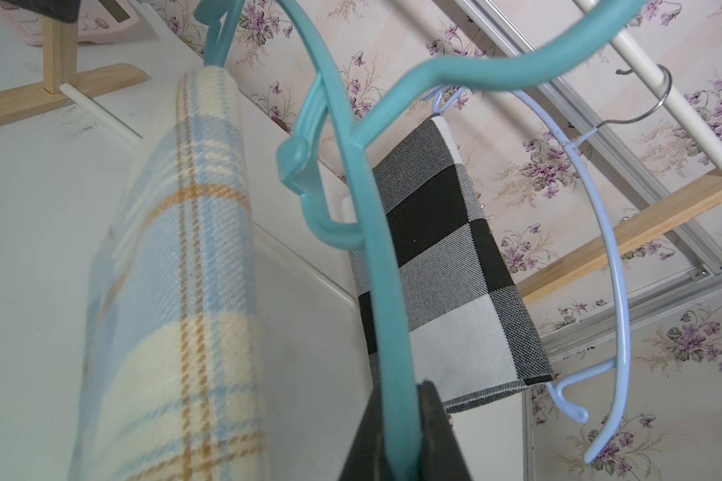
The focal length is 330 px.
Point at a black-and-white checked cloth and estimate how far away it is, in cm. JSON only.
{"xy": [478, 352], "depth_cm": 31.6}
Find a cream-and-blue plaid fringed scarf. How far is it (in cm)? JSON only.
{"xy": [172, 402], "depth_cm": 10.0}
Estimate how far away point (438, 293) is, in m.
0.365
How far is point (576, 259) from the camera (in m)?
0.361
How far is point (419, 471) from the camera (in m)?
0.068
